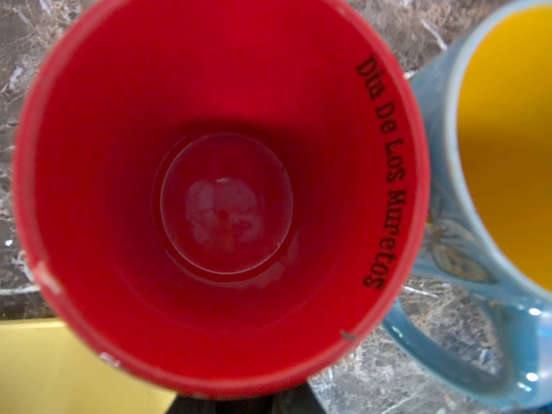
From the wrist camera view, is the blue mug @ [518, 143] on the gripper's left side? Nope.
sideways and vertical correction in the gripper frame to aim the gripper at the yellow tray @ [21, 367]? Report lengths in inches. left 5.5 / down 2.5
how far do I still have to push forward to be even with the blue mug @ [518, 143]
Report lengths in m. 0.040
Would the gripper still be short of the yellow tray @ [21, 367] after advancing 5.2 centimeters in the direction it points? Nope.
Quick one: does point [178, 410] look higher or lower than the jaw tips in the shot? Lower.
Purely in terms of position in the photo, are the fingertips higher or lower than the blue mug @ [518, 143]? Lower.
